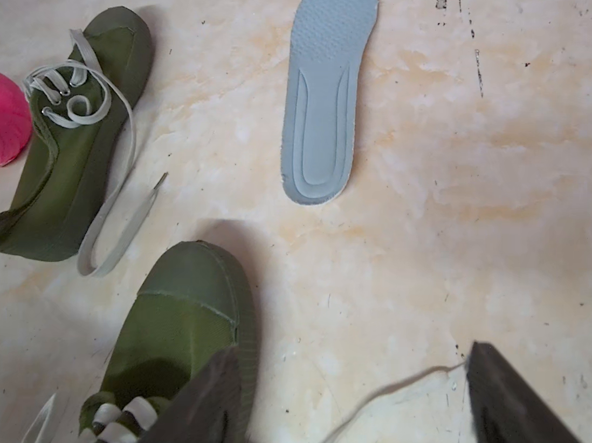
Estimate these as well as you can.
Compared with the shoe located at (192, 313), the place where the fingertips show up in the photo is lower.
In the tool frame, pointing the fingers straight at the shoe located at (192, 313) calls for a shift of 0.108 meters to the left and 0.102 meters down.
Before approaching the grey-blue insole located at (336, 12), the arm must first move 0.015 meters to the left and 0.060 meters up.
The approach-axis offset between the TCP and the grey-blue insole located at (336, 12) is 0.323 meters.
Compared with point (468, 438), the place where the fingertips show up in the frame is higher.
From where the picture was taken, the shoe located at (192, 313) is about 0.247 meters away.
